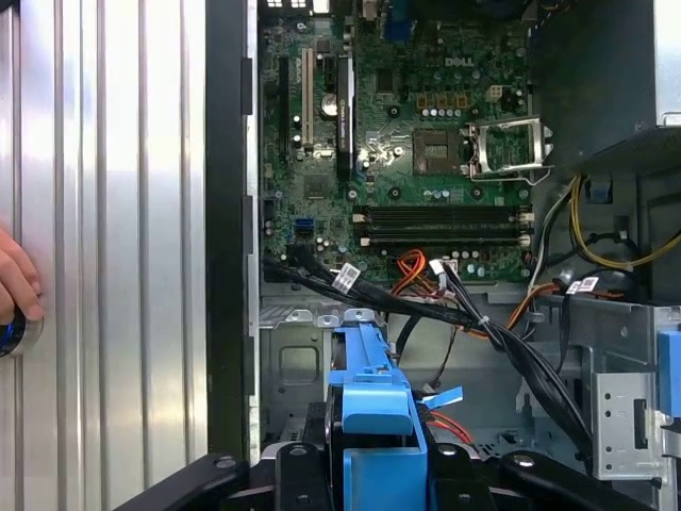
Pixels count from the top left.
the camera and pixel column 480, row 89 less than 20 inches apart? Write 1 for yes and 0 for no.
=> 1
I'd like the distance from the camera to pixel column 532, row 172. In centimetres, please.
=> About 37 centimetres
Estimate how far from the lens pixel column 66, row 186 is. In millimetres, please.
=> About 396 millimetres
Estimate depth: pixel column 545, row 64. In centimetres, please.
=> About 37 centimetres
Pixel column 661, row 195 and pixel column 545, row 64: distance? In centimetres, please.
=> About 16 centimetres
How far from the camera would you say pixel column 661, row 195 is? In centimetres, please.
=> About 38 centimetres
